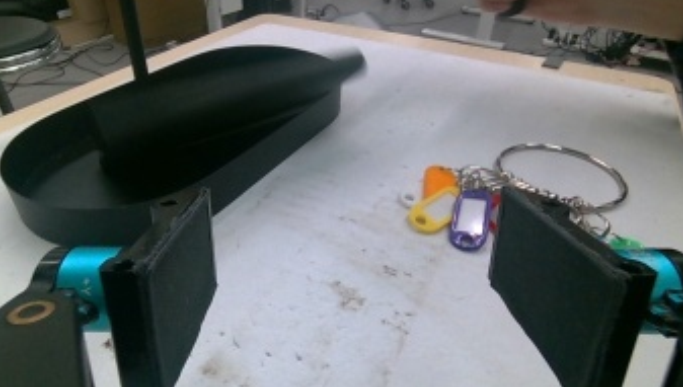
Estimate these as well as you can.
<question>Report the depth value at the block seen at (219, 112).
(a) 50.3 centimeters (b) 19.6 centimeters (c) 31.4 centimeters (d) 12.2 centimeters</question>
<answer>c</answer>
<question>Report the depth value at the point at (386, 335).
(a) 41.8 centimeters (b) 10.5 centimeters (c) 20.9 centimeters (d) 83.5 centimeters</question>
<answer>c</answer>
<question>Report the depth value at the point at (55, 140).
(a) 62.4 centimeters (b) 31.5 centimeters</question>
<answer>b</answer>
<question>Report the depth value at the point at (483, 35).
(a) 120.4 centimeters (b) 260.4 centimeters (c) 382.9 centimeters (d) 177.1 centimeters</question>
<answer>b</answer>
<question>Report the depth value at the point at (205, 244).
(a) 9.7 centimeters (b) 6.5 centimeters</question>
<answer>a</answer>
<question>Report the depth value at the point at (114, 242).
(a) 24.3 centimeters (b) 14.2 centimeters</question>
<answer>a</answer>
